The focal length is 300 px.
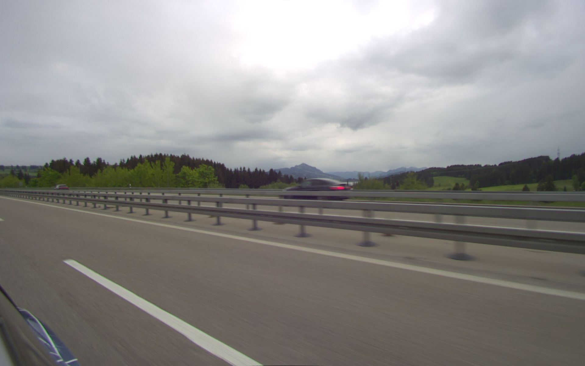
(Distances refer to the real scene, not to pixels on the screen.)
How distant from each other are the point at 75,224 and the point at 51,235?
2.80 metres

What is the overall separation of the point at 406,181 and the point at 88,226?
26.0 m

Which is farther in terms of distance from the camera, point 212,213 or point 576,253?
point 212,213

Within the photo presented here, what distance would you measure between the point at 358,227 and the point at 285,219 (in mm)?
2261

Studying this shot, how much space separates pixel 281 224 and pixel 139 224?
5449 millimetres

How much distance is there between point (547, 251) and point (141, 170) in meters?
65.7

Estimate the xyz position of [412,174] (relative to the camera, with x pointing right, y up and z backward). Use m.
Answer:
(11.67, 0.74, -28.57)

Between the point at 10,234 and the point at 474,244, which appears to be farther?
the point at 10,234

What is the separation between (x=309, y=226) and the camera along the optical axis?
972cm

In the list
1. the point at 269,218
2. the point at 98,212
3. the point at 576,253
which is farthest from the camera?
the point at 98,212

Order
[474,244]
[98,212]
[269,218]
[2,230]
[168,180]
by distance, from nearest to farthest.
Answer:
[474,244], [269,218], [2,230], [98,212], [168,180]

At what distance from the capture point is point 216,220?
1188 centimetres

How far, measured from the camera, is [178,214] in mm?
14714

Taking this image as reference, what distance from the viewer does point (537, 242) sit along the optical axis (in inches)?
193

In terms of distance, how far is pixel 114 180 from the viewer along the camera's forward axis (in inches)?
2847

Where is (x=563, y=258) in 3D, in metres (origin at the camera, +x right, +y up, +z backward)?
(4.93, -1.33, -5.43)

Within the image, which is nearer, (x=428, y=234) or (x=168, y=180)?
(x=428, y=234)

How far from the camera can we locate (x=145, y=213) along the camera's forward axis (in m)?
15.5

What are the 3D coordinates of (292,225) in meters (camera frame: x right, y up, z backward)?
(0.13, -1.40, -10.14)

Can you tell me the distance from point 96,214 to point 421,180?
85.8 feet

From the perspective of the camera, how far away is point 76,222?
12.3 meters

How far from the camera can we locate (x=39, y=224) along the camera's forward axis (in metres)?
12.0

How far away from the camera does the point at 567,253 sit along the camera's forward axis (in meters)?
5.72
